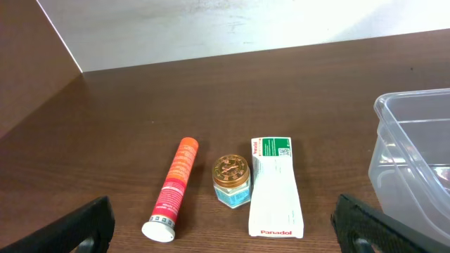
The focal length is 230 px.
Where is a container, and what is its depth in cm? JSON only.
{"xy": [232, 181], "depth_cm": 23.5}
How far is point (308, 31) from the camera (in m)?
0.546
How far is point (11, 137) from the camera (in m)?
0.472
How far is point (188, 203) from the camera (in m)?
0.278
